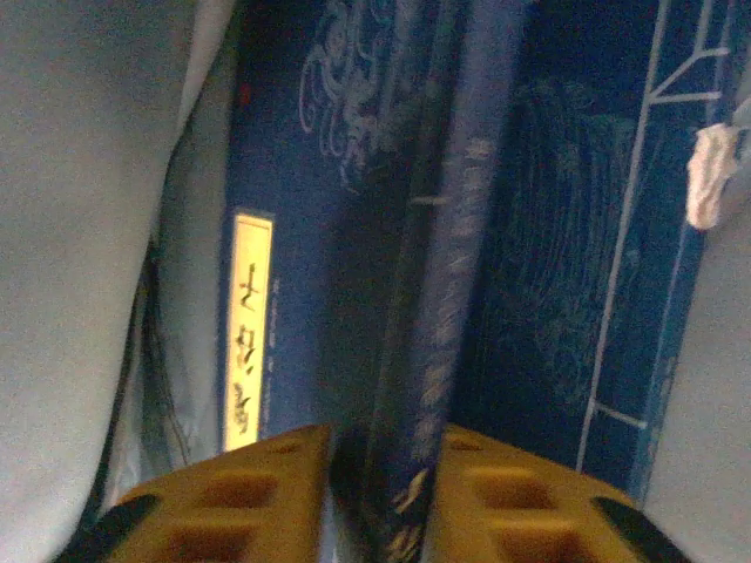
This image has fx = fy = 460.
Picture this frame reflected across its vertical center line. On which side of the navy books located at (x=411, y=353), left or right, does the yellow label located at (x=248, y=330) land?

right

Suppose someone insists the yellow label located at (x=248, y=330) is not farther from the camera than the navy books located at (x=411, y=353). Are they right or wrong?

wrong

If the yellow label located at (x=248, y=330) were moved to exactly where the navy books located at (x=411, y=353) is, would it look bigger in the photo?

yes

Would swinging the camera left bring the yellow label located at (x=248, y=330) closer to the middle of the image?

yes

